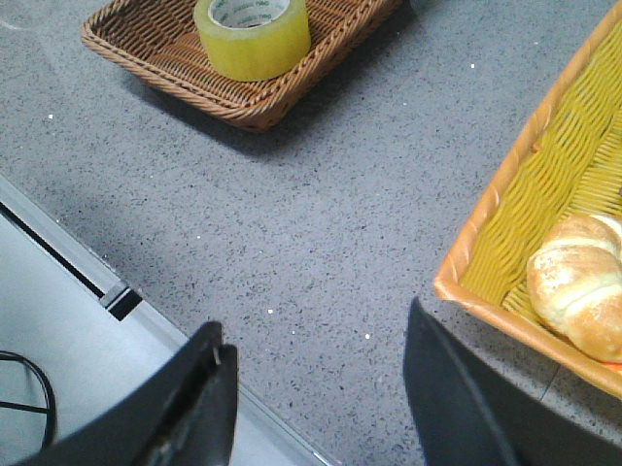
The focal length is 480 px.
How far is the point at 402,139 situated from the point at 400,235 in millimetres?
104

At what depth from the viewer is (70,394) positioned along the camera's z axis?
1.204 m

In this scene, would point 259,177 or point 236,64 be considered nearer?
point 259,177

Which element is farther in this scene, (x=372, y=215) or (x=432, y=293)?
(x=372, y=215)

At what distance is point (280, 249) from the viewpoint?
38.2 centimetres

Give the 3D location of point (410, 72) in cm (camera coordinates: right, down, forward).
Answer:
(10.4, -15.1, 48.5)

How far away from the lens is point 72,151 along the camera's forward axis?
0.474 metres

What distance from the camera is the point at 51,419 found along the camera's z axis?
1.173 m

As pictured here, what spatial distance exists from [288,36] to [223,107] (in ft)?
0.379

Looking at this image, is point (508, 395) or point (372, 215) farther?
point (372, 215)

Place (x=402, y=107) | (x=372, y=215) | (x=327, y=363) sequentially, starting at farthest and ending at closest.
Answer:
1. (x=402, y=107)
2. (x=372, y=215)
3. (x=327, y=363)

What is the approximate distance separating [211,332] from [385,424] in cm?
23.7

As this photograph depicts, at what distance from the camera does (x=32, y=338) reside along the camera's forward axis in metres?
1.289

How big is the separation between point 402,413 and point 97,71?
48.0 cm

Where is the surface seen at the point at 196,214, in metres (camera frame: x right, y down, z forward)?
(-0.096, -0.007, 0.412)

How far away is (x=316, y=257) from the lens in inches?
14.74

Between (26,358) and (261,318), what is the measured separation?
46.71 inches

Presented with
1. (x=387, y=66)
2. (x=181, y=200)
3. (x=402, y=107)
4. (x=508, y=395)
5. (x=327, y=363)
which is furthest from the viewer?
(x=387, y=66)

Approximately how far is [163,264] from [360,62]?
28.7 cm

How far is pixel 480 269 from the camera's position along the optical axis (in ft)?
0.957

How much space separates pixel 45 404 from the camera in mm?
1193

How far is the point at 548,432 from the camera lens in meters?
0.068

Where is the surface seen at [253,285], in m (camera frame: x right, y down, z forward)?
(-0.042, 0.049, 0.367)
